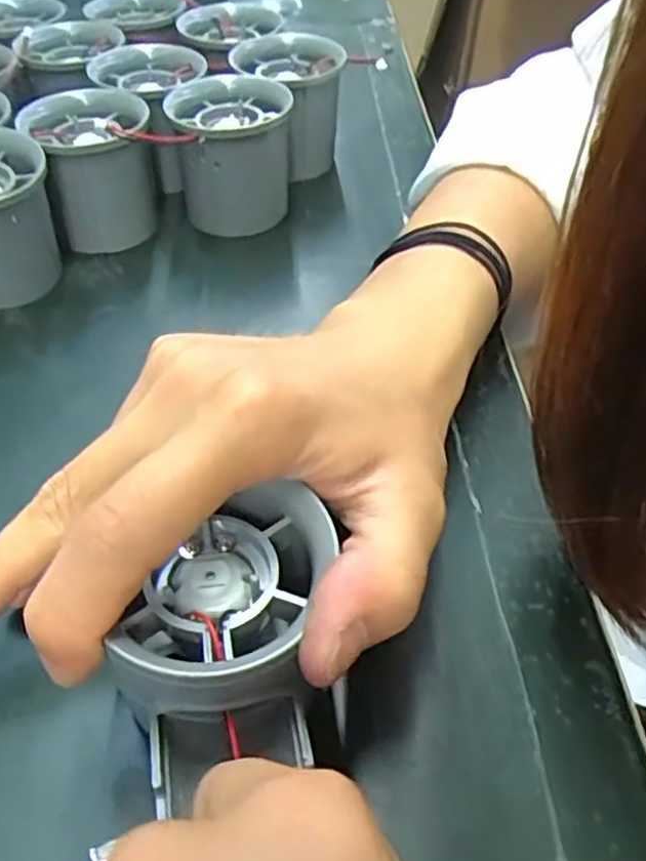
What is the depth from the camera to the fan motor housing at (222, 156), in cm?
32.4
